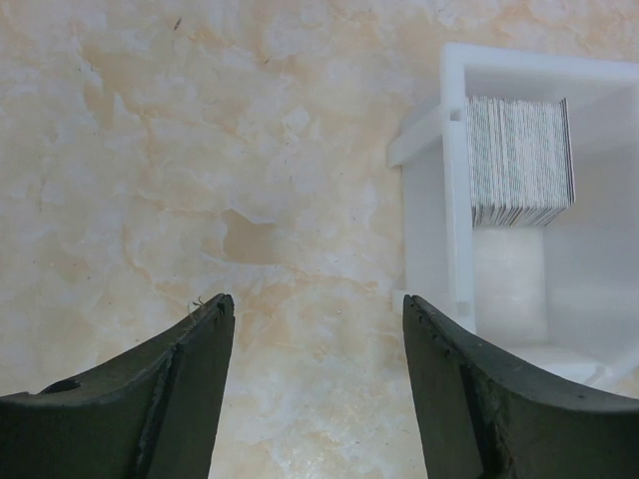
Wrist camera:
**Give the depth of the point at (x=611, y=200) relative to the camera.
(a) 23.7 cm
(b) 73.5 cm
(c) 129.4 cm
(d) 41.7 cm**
(a) 23.7 cm

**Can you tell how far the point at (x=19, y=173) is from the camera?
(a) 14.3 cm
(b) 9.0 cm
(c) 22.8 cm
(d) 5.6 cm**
(c) 22.8 cm

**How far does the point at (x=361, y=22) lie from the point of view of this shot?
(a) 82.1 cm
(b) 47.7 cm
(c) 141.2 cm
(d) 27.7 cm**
(d) 27.7 cm

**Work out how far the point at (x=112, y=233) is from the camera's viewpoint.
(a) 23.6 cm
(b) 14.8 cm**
(a) 23.6 cm

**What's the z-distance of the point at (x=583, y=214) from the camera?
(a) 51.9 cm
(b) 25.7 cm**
(b) 25.7 cm

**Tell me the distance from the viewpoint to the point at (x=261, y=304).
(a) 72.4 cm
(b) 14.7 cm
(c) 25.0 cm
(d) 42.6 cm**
(c) 25.0 cm

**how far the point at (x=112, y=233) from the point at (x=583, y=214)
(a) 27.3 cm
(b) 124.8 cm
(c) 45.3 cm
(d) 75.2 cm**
(a) 27.3 cm

